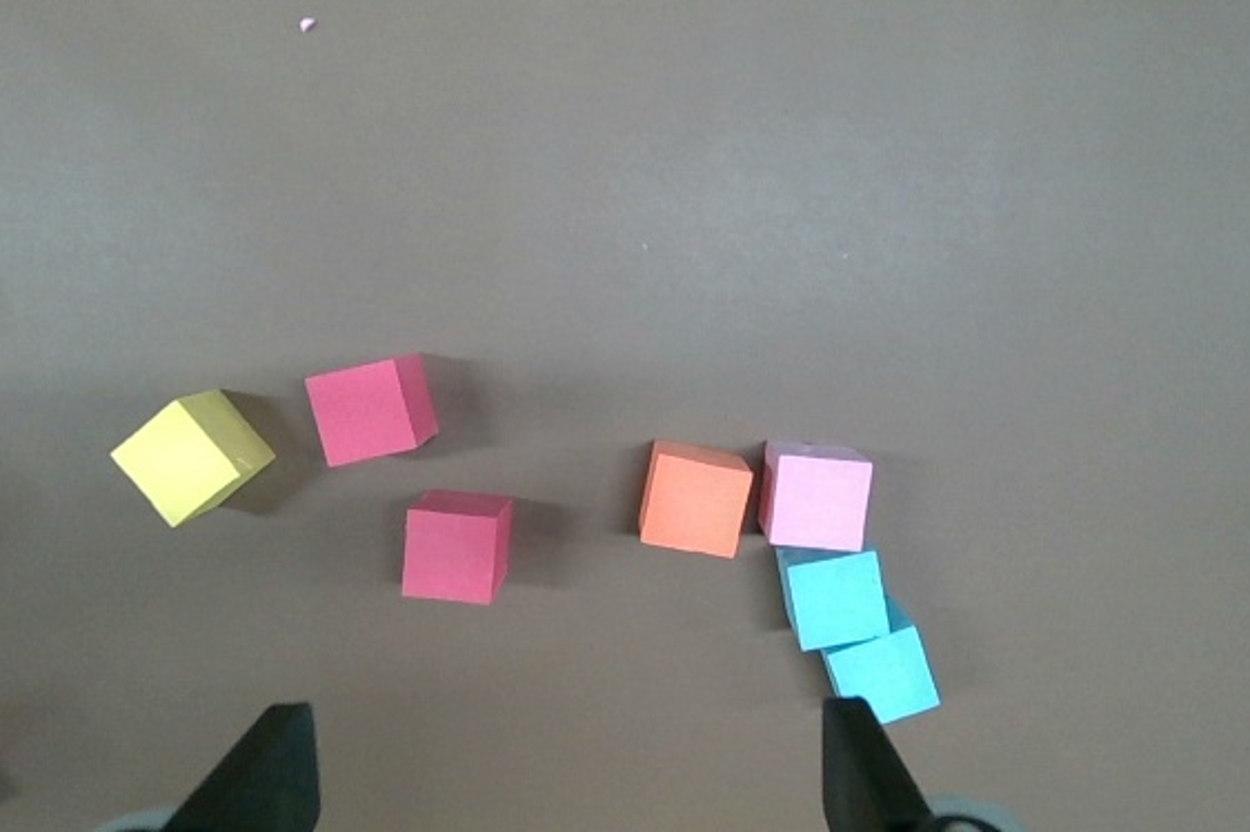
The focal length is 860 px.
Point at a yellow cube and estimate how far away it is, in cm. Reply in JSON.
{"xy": [194, 450], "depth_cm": 55.3}
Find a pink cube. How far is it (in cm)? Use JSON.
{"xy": [372, 410], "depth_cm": 54.7}
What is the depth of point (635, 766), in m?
0.64
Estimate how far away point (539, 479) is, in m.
0.61
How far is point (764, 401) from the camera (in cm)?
60.1
